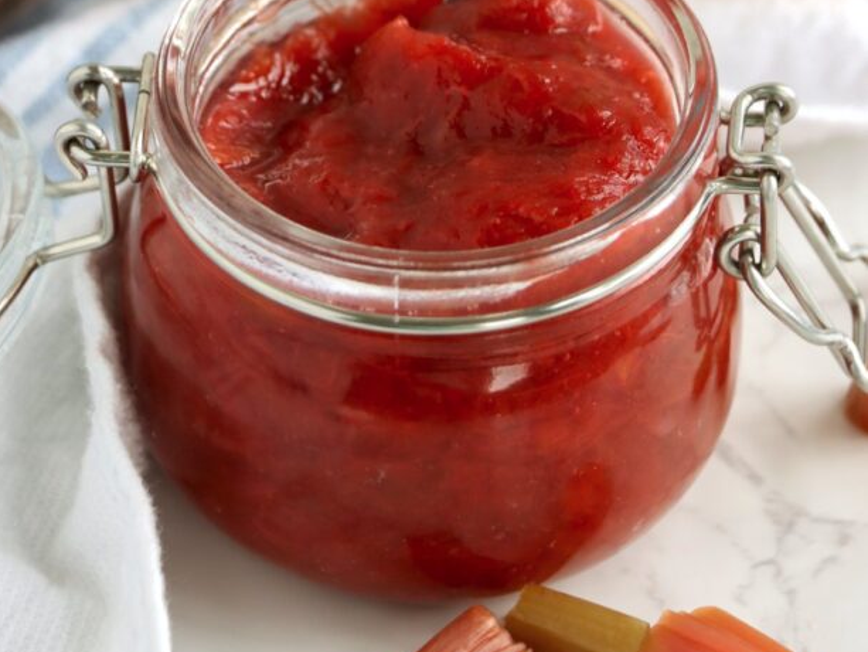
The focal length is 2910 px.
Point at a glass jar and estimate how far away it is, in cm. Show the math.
Position in the image: (422, 342)
Edge pixels: (155, 104), (666, 505)
Apparent span = √((666 − 155)² + (505 − 104)²) = 650 px
Real span ≈ 9.0 cm
Distance from the camera = focal length × real span ÷ apparent span = 2910 × 9.0 ÷ 650 = 40.3 cm
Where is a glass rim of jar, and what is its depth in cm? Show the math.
Position in the image: (419, 272)
Edge pixels: (149, 142), (701, 169)
Apparent span = √((701 − 149)² + (169 − 142)²) = 553 px
Real span ≈ 7.6 cm
Distance from the camera = focal length × real span ÷ apparent span = 2910 × 7.6 ÷ 553 = 40.0 cm
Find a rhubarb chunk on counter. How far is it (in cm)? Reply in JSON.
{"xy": [579, 645], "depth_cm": 40.9}
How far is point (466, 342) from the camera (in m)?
0.392
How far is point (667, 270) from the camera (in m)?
0.407
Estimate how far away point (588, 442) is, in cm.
40.5
